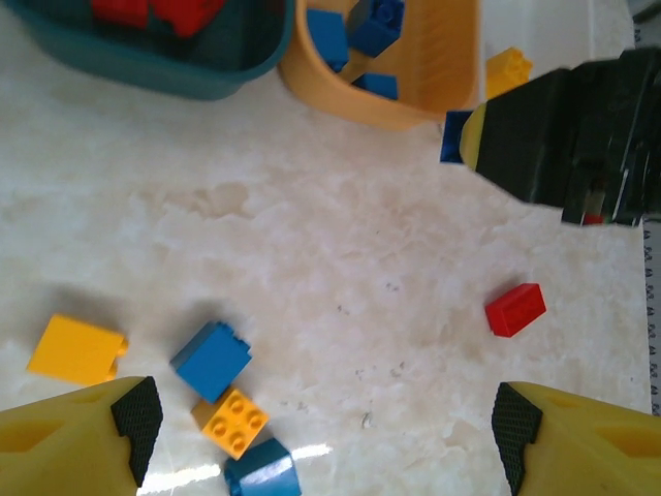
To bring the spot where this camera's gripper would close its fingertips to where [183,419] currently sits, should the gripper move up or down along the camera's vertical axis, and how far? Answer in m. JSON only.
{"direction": "down", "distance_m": 0.080}

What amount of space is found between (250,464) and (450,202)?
0.950 feet

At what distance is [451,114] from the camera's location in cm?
23.3

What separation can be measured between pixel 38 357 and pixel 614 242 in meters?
0.625

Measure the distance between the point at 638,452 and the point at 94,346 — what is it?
0.242 m

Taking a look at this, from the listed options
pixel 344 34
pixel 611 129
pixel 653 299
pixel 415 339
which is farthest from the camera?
pixel 653 299

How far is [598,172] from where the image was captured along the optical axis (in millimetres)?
156

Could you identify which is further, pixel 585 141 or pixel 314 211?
pixel 314 211

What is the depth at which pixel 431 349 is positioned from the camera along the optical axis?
1.237 feet

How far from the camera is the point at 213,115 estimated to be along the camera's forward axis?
0.298 meters

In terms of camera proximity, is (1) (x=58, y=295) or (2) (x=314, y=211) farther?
(2) (x=314, y=211)

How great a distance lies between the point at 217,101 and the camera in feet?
0.985

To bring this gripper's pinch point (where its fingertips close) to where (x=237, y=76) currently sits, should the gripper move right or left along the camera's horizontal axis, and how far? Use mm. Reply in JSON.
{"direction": "left", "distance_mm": 52}

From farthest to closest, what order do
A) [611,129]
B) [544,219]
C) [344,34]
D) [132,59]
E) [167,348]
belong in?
[544,219], [344,34], [167,348], [132,59], [611,129]

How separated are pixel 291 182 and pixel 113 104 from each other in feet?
0.441

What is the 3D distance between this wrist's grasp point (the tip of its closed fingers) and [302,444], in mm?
248

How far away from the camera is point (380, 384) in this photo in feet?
1.145

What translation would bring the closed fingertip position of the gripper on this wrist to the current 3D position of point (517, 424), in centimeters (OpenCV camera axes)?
(3.9, 0.1, -1.1)

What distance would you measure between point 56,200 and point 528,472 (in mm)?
278

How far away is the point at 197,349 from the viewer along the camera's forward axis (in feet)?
0.829

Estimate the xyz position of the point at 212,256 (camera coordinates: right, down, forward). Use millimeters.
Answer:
(-80, 4, 291)

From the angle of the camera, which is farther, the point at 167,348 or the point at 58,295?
the point at 167,348

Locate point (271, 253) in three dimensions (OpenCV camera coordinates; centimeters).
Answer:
(-4.0, 0.2, 31.1)

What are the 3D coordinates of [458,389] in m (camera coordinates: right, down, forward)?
(0.129, 0.132, 0.389)

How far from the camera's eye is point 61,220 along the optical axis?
0.250m

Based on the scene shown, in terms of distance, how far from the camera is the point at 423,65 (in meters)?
0.382
